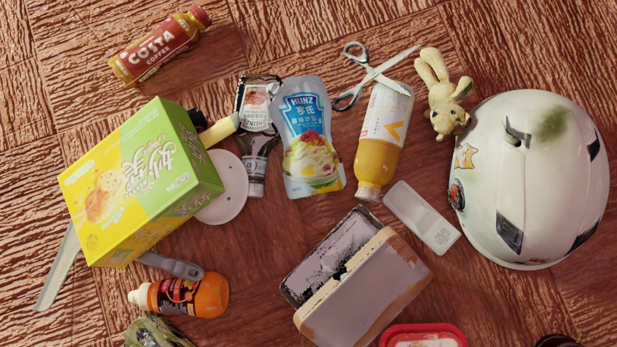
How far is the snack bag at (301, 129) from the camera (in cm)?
85.4
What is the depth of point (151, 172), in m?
0.753
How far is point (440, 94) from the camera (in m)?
0.815
